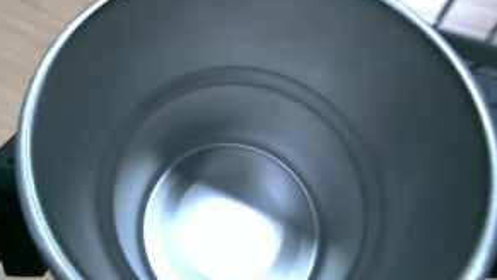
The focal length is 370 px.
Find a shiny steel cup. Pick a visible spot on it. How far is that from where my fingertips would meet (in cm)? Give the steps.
Where the fingertips would meet: pixel (233, 110), depth ≈ 11.2 cm
Shiny steel cup: pixel (258, 145), depth ≈ 11.3 cm
Ahead = object depth − fingertip depth = 11.3 − 11.2 = 0.1 cm
Right of the fingertips ≈ 0.8 cm
Down from the fingertips ≈ 1.1 cm
Total distance = √(ahead² + right² + down²) = √(0.1² + 0.8² + 1.1²) = 1.4 cm
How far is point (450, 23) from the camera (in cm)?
27.6
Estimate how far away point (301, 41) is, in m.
0.083
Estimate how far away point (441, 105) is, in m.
0.063
